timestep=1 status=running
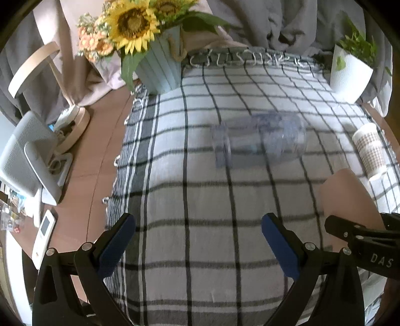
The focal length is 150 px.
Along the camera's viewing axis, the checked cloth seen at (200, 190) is 20.5 cm out.
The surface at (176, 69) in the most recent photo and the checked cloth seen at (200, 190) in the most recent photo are 29.5 cm apart.
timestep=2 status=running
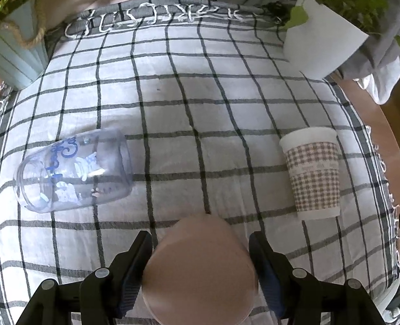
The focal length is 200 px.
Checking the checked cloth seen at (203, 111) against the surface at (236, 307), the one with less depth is the surface at (236, 307).
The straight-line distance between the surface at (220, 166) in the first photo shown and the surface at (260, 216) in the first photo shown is 8.9 cm.
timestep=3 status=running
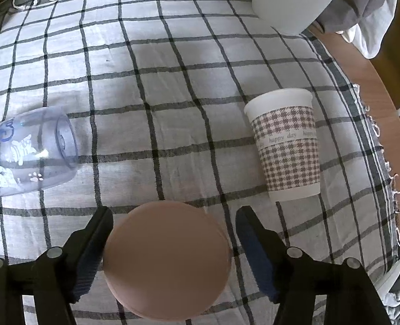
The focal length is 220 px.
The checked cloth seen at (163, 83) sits 23.2 cm from the camera.
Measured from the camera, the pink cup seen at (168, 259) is 8.6 cm away.
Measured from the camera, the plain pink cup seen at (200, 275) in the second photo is 7.8 cm away.
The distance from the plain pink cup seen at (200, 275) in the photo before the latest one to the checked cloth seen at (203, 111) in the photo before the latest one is 20.8 cm.
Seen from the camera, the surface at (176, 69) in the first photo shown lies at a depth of 31.3 cm.
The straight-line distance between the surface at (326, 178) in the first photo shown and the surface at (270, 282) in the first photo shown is 17.2 cm.
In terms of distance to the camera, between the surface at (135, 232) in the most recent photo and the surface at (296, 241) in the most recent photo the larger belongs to the surface at (296, 241) in the most recent photo.
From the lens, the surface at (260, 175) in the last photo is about 22.1 cm away.
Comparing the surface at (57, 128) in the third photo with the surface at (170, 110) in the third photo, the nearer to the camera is the surface at (57, 128) in the third photo.
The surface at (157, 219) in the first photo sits 19.4 cm from the camera.
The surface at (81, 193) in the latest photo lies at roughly 18.3 cm from the camera.
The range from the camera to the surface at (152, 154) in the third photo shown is 20.6 cm.
